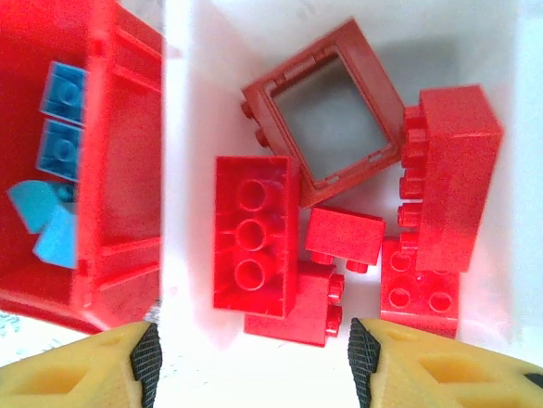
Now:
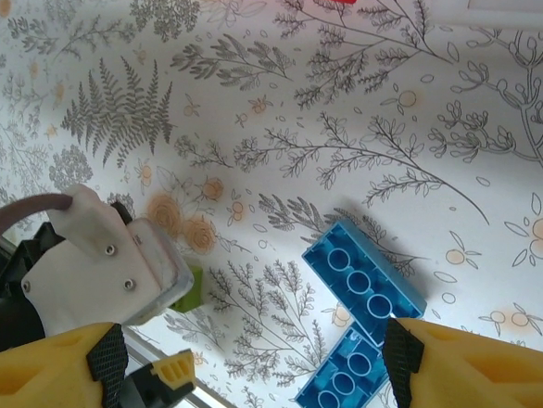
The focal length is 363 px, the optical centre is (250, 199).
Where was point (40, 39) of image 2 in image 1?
out of view
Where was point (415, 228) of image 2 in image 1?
out of view
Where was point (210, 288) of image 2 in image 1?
out of view
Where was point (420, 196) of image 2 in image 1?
out of view
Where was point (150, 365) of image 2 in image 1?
moved
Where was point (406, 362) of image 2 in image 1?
on the gripper
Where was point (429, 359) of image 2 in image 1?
on the gripper
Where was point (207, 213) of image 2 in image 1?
out of view
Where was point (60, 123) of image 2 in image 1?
out of view
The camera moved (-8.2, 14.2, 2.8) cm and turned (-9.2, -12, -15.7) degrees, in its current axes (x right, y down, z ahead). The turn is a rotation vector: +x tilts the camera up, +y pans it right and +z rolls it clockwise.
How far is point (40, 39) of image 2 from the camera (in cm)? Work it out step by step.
Same point in image 1: out of view, so can't triangulate
Estimated depth: about 39.1 cm
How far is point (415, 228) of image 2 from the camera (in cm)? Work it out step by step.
Same point in image 1: out of view, so can't triangulate
Estimated depth: about 20.1 cm
